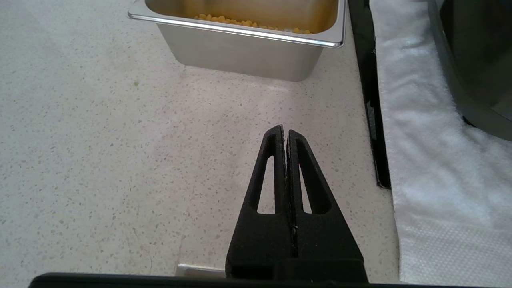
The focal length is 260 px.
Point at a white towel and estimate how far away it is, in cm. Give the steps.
Position in the image: (432, 160)
Edges: (387, 149), (496, 137)
Size in pixels = √((496 − 387)² + (149 − 137)²) = 110 px
Physical size ≈ 12.3 cm
Depth = focal length × physical size ÷ size in pixels = 260 × 12.3 ÷ 110 = 29.1 cm
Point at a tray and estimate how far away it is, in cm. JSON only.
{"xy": [248, 52], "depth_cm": 28.5}
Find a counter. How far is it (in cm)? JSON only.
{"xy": [100, 160], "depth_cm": 28.4}
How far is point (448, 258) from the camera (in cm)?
23.7
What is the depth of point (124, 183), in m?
0.274
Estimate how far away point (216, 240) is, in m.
0.248
